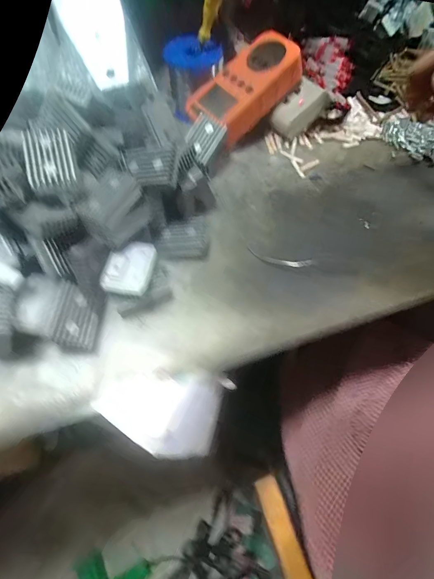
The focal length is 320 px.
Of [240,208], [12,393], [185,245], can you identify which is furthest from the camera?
[240,208]

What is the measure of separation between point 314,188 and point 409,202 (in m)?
0.098

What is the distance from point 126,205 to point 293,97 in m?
0.239

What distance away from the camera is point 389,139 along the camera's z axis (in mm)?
377

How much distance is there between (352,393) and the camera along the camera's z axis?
1.282 ft

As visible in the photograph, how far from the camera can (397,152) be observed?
36.8 cm

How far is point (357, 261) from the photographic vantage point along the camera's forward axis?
0.292 m

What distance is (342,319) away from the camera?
0.872ft

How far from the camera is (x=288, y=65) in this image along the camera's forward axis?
329mm

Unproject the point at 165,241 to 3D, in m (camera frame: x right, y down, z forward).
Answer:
(-0.046, -0.043, 0.284)

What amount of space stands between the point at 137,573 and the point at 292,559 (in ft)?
1.690

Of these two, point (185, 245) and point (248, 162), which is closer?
point (185, 245)

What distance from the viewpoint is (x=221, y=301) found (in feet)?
0.883

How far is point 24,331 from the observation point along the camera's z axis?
0.749 ft

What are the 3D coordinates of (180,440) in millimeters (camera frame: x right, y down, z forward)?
(-28, 115, 244)

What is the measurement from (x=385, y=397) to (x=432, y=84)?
1.029 ft

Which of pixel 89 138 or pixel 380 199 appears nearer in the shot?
pixel 89 138

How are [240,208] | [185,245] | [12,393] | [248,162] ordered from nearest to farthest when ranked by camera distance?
[12,393], [185,245], [240,208], [248,162]

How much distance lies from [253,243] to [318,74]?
251 mm

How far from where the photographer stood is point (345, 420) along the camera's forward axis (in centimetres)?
37.5

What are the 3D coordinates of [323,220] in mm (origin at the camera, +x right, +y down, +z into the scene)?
(105, -68, 314)

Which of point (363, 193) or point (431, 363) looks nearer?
point (431, 363)

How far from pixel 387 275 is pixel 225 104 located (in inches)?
9.45
